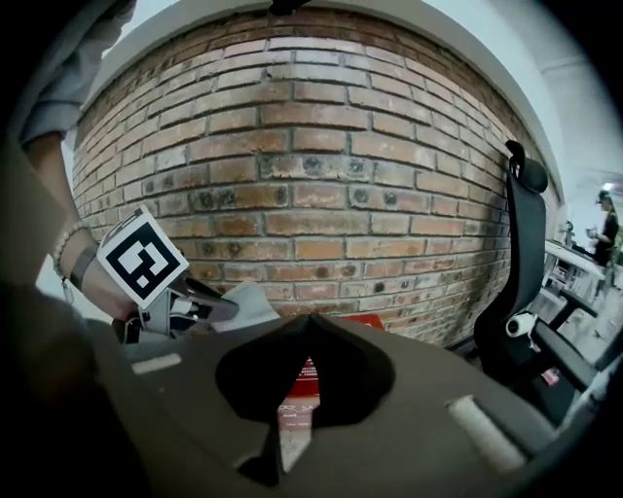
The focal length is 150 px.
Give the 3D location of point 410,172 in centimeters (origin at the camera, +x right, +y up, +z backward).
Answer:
(24.0, 17.7, -29.9)

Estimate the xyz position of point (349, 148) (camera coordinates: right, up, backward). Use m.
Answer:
(0.081, 0.208, -0.279)

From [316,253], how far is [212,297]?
0.764 ft

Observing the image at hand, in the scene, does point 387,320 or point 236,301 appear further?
point 387,320

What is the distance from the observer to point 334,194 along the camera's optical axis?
307mm

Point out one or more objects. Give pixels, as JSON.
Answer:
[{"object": "box", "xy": [304, 374]}]

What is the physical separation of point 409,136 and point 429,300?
0.527m

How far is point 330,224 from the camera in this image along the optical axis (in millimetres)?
326

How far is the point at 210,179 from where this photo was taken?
0.908 ft

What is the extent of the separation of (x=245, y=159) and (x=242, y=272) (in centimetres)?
26.8

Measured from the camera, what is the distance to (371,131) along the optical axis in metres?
0.268

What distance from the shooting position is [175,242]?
31.1cm

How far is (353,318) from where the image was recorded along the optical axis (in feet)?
1.218

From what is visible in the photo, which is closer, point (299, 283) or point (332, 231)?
point (332, 231)

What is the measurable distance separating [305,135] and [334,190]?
133 millimetres

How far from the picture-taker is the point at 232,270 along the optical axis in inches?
13.57

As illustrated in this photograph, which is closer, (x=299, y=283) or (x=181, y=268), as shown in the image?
(x=181, y=268)

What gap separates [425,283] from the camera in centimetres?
40.3
